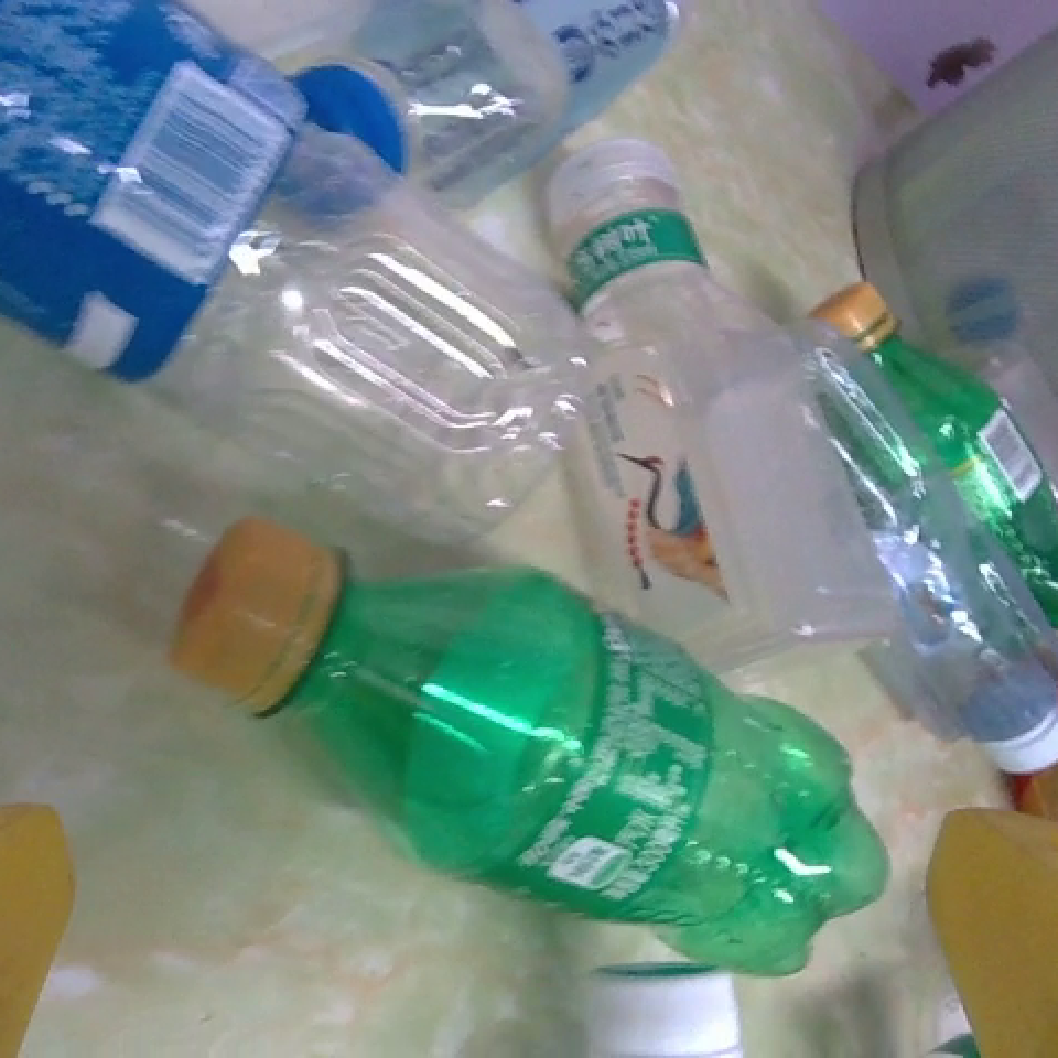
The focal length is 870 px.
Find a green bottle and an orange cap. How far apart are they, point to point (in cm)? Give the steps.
Green bottle: pixel (538, 743), depth ≈ 14.4 cm
Orange cap: pixel (263, 596), depth ≈ 13.6 cm
Gap across the image ≈ 5.0 cm
Depth gap = 14.4 − 13.6 = 0.8 cm
Total distance = √(gap across the image² + depth gap²) = √(5.0² + 0.8²) = 5.1 cm
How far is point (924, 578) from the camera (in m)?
0.278
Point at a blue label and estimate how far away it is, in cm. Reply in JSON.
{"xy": [102, 144], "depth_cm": 12.7}
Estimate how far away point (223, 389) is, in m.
0.155
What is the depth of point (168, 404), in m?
0.184
